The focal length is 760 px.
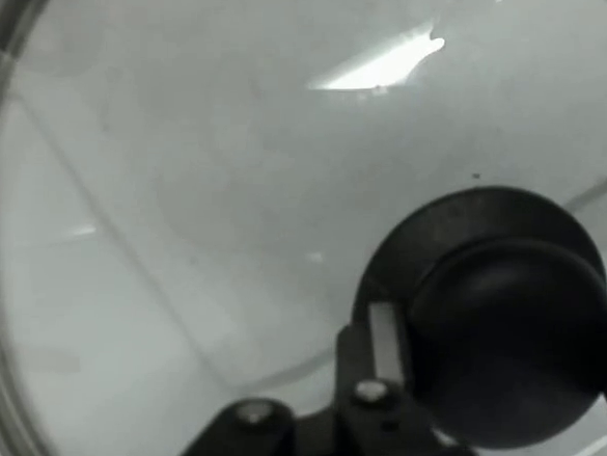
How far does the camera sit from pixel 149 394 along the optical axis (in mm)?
214

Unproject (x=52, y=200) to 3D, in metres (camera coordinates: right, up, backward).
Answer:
(-0.064, 0.007, -0.202)

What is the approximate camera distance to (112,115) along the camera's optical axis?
0.196m

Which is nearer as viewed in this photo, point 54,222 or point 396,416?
point 396,416

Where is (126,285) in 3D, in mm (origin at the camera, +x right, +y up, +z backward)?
(-47, -15, -207)

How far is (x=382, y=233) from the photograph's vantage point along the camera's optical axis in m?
0.204

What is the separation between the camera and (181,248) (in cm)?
20.4

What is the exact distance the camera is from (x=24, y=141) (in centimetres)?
19.8

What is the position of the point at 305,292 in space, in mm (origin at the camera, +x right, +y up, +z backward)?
(1, -18, -207)

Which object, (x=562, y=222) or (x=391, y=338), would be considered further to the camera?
(x=562, y=222)

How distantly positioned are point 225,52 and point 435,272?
8.0 cm

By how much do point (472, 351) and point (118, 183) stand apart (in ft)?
0.333

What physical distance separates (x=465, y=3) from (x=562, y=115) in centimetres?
3.9

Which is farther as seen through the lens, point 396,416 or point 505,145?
point 505,145

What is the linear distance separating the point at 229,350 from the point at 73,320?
4.2 centimetres

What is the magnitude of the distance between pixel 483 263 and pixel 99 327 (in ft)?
0.362

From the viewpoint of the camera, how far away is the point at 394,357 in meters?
0.138

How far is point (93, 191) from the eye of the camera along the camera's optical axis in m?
0.200

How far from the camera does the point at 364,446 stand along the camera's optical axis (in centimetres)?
11.0

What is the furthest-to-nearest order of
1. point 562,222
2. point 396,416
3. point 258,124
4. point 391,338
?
1. point 258,124
2. point 562,222
3. point 391,338
4. point 396,416

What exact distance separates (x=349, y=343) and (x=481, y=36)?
0.090 meters

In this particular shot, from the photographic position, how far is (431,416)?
6.07 inches

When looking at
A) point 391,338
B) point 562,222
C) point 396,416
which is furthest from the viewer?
point 562,222
